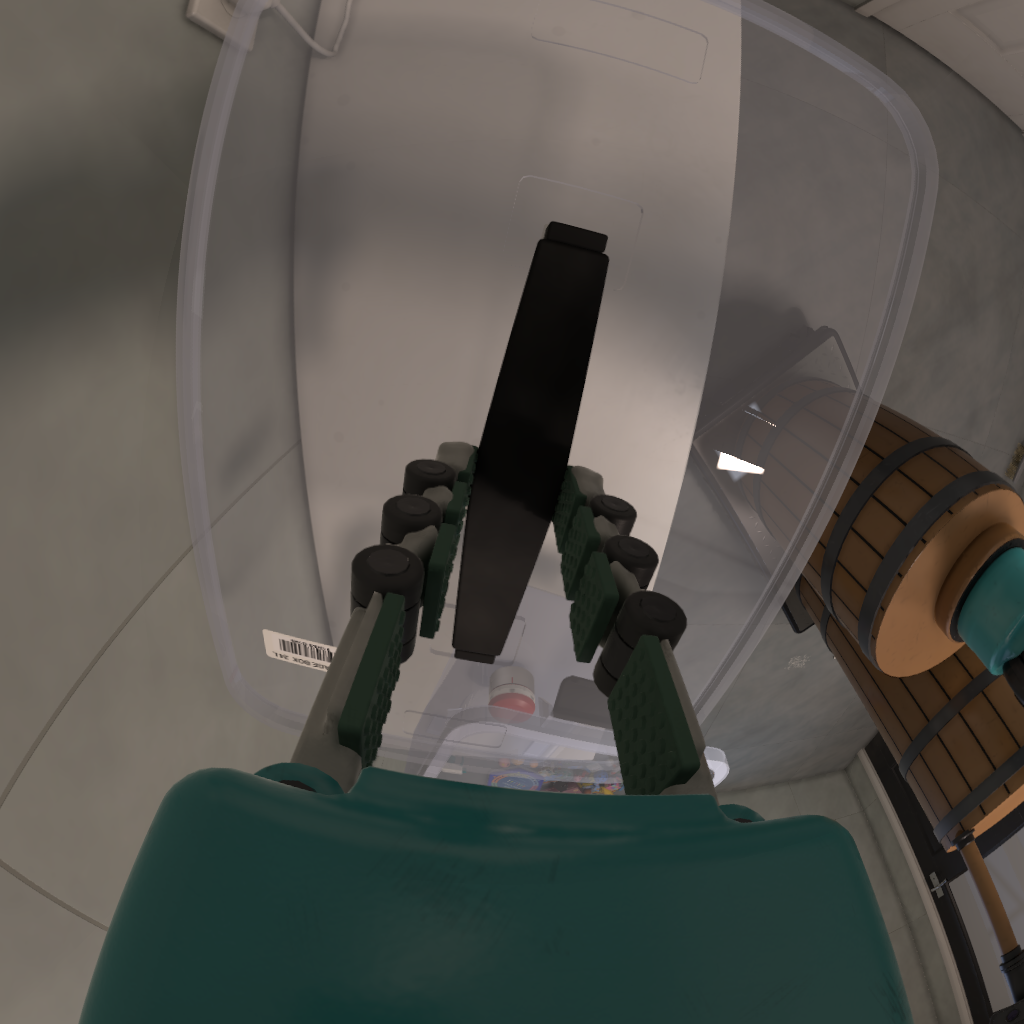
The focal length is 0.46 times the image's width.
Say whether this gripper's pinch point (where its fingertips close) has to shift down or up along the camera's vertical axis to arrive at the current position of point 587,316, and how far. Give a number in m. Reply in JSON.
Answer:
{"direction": "up", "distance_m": 0.059}

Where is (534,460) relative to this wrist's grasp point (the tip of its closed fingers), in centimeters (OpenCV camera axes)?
(0.6, -1.6, 0.8)

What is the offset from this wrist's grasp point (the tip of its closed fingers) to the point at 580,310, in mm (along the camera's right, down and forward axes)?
(19, -60, -16)

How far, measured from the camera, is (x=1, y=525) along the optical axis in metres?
0.12

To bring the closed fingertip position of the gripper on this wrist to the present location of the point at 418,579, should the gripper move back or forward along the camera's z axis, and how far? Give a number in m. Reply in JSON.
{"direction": "back", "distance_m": 0.059}

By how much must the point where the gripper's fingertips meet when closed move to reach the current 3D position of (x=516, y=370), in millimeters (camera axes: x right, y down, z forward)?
(0, -43, -7)

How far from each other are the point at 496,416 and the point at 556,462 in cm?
2.6

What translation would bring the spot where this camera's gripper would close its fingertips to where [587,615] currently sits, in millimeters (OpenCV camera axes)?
(17, 25, -40)

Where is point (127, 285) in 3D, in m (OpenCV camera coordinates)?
(-0.218, -0.129, 0.185)

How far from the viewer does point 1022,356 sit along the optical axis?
941 mm

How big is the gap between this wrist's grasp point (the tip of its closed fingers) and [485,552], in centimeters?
3.2

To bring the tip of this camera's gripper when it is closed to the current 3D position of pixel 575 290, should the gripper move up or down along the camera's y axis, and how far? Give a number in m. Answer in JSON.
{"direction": "up", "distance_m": 0.066}

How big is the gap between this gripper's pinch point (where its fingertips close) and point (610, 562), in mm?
43

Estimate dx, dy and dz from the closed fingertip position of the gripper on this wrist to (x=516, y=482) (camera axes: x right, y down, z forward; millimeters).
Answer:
(0, -9, 12)

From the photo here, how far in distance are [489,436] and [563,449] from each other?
0.03 meters

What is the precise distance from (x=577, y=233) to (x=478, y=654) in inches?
6.63

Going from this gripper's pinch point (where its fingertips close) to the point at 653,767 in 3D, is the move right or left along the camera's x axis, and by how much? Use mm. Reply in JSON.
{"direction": "right", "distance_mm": 23}

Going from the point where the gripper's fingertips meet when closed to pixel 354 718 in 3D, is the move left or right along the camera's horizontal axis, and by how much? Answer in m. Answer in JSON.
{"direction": "left", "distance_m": 0.024}

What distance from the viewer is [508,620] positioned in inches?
7.53

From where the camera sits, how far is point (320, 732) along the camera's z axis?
0.06 metres
